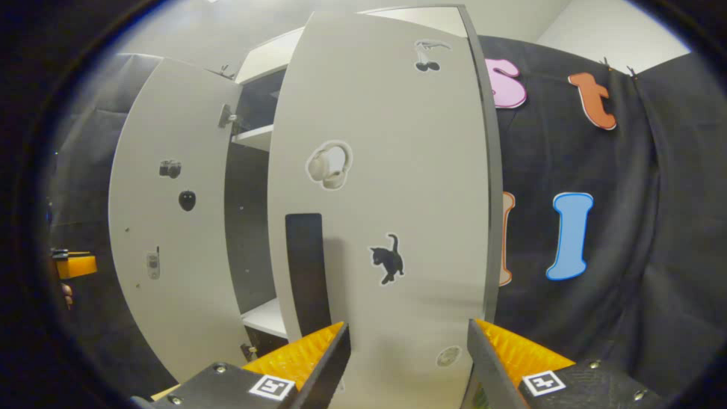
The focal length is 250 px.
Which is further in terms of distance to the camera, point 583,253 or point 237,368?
point 583,253

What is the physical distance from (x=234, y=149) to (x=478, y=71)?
1.655ft

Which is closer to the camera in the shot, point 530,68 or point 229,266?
point 229,266

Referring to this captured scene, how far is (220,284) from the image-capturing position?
0.406 metres

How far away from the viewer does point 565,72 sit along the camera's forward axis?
50.6 centimetres

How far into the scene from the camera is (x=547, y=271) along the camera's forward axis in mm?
555

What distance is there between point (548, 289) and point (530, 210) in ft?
1.026

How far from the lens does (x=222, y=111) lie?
0.411m

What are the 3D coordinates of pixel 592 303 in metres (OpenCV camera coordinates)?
(0.796, 0.383, 0.480)

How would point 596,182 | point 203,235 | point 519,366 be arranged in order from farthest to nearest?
point 596,182
point 203,235
point 519,366

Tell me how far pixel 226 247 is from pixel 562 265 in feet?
3.033

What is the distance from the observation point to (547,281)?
21.81 inches

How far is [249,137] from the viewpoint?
46.7 centimetres

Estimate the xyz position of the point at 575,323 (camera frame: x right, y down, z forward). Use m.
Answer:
(0.745, 0.476, 0.499)

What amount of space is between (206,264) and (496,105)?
869 millimetres

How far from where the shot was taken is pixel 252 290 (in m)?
0.509

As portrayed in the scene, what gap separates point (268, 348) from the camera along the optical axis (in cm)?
49.3

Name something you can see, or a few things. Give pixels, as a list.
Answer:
- cat sticker (386,259)
